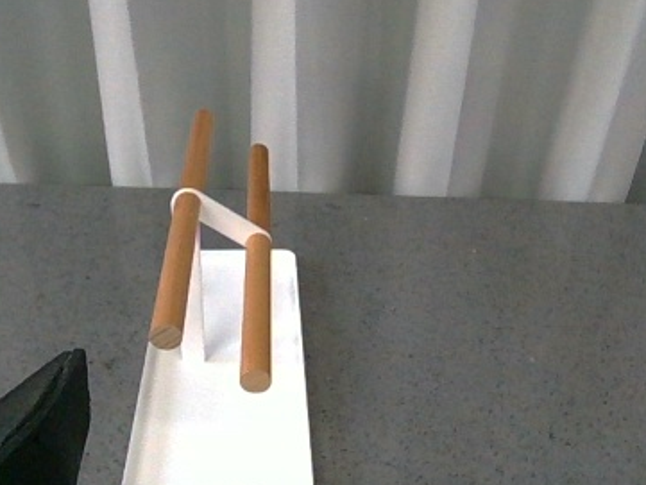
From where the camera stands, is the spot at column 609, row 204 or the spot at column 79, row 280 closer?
The spot at column 79, row 280.
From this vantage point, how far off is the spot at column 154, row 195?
Approximately 70.0 centimetres.
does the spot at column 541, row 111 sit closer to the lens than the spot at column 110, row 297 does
No.
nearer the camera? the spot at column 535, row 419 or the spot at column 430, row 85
The spot at column 535, row 419.
